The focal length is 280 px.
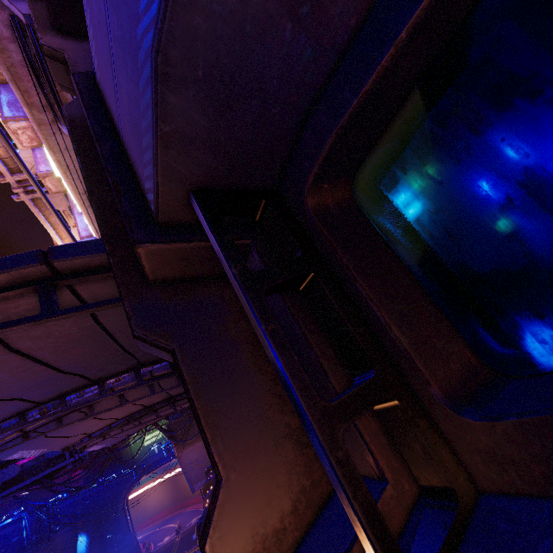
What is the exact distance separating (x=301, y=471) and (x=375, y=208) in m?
1.29

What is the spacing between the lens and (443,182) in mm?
1002

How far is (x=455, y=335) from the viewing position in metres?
1.07

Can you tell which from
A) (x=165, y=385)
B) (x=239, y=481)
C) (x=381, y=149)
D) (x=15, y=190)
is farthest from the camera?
(x=15, y=190)

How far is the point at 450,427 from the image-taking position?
91 cm

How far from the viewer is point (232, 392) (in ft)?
4.69

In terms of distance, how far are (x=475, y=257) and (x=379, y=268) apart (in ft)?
1.07

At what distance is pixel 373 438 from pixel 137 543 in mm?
64528

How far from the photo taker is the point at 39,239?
6575cm

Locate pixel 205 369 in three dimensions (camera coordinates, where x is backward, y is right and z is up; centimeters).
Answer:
(-145, -37, -49)

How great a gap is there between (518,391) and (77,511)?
1880 inches

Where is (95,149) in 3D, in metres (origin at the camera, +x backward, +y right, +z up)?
(-2.04, -1.34, 0.94)

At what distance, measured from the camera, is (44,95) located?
13.4ft

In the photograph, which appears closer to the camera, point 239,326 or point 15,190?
point 239,326

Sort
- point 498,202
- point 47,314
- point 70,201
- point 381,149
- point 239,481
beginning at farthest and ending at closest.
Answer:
point 70,201 > point 47,314 > point 239,481 > point 381,149 > point 498,202

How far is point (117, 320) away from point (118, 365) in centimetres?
196

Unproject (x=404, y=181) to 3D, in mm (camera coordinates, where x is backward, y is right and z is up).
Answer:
(-1116, 518, 382)

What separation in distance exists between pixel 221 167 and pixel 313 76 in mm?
487

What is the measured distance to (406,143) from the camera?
1075 mm

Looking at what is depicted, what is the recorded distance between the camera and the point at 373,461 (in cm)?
110

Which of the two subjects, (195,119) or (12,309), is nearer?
(195,119)

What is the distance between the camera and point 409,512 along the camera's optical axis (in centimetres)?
102

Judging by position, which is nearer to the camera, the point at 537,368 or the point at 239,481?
the point at 537,368
